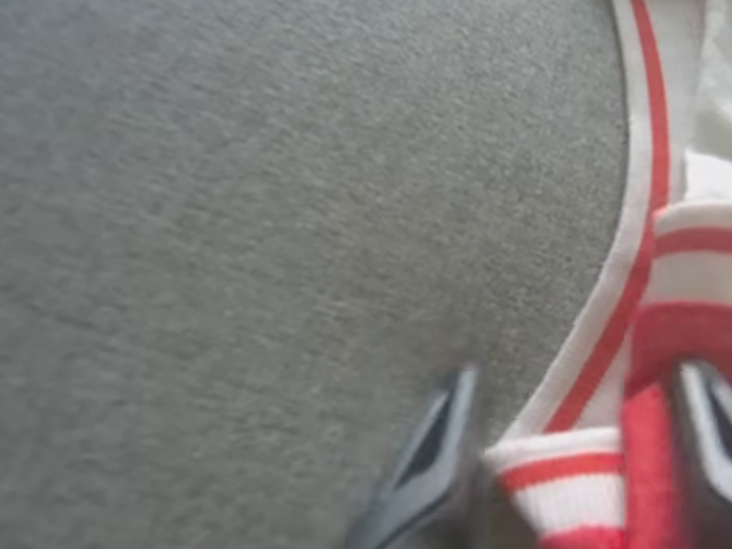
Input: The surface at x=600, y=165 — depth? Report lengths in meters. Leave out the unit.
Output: 0.123
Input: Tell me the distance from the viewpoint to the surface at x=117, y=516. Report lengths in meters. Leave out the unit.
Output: 0.090
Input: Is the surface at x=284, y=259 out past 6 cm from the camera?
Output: yes
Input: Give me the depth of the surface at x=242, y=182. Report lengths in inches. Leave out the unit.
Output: 4.4
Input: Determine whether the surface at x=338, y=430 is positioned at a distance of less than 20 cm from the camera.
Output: yes
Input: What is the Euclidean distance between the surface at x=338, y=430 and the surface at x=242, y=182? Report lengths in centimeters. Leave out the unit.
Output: 4.0
